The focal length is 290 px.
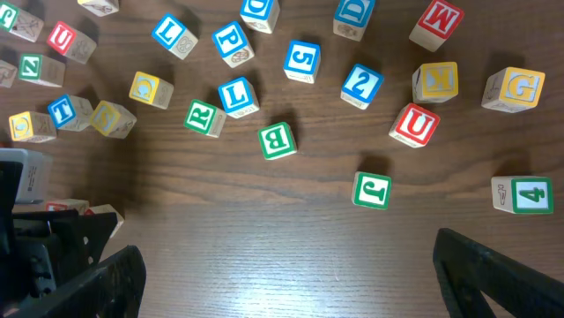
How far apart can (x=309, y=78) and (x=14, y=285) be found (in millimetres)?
295

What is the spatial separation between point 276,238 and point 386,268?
11.5cm

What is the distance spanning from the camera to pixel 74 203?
32.7 cm

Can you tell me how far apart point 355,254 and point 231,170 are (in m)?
0.158

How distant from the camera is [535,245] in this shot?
264mm

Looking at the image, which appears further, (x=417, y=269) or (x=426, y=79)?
(x=417, y=269)

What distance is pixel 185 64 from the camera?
1.080 feet

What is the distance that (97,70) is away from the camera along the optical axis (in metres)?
0.349

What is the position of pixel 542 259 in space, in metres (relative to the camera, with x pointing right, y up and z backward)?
(0.244, -0.094, -0.263)

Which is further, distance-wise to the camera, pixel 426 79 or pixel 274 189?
pixel 274 189

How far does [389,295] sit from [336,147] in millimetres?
158

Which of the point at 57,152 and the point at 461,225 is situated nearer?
the point at 461,225

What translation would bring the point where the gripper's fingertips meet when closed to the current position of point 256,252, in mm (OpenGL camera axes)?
(-24, -67, -214)

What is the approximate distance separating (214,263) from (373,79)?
0.252 meters

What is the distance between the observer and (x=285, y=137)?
0.276 m

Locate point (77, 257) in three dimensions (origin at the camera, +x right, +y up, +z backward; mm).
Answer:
(-174, -86, -245)

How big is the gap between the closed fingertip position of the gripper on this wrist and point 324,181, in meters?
0.210

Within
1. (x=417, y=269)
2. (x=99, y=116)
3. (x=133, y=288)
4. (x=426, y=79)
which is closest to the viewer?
(x=133, y=288)

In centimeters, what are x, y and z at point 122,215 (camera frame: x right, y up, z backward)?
(-18.6, -6.8, -33.7)

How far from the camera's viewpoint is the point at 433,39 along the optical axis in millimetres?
263

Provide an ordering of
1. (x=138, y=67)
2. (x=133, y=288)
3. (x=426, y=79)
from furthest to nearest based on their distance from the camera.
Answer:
(x=138, y=67), (x=426, y=79), (x=133, y=288)

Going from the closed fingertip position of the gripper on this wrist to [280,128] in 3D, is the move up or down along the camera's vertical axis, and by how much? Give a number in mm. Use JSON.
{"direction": "up", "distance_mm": 63}

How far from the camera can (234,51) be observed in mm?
287

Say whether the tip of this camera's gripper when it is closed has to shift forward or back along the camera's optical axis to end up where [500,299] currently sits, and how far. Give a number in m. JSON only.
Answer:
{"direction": "back", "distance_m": 0.028}

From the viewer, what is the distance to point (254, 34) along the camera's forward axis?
31.6 cm

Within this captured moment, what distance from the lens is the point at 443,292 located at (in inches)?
3.56

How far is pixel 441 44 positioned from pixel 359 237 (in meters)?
0.210
